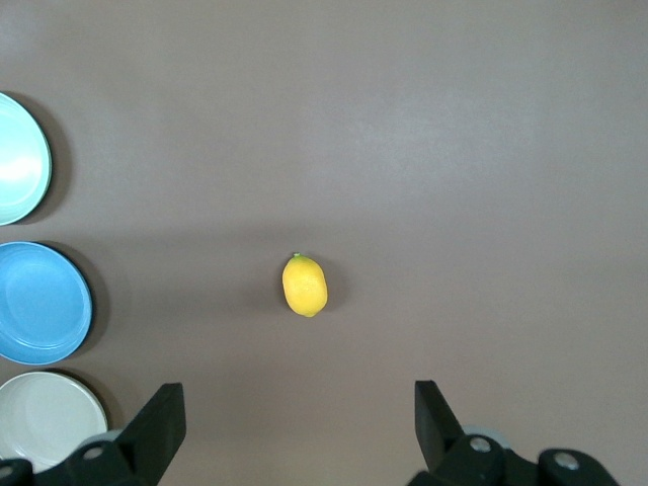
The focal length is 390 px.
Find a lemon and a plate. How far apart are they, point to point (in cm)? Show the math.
Lemon: at (305, 284), depth ≈ 53.5 cm
Plate: at (46, 303), depth ≈ 61.5 cm
Difference in the image plane ≈ 41.8 cm
Depth difference = 61.5 - 53.5 = 8.0 cm
Total distance = √(difference in the image plane² + depth difference²) = √(41.8² + 8.0²) = 42.6 cm
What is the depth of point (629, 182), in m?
0.548
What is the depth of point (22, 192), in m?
0.596
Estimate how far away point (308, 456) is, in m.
0.644
